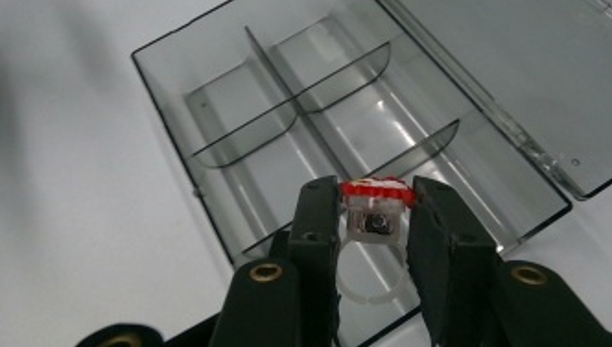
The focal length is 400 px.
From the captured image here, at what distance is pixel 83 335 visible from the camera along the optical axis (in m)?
0.207

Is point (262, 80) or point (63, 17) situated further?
point (63, 17)

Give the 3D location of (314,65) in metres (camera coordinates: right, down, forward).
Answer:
(0.006, -0.065, 0.245)

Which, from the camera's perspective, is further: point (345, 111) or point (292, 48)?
point (292, 48)

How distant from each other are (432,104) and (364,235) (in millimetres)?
141

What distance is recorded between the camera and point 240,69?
0.255m

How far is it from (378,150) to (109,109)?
174 mm

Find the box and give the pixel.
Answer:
[312,76]

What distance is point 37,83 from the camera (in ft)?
0.939

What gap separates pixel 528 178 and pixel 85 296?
22.3cm

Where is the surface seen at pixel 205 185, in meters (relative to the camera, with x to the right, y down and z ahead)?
(-0.055, 0.007, 0.228)

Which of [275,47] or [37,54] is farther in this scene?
[37,54]

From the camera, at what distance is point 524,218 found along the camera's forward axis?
0.590ft

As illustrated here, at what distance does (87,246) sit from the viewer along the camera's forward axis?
0.227m

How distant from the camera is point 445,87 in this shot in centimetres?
18.4

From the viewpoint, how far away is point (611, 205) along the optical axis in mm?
179

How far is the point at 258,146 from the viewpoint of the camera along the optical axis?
229mm

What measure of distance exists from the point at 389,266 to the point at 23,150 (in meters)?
0.238
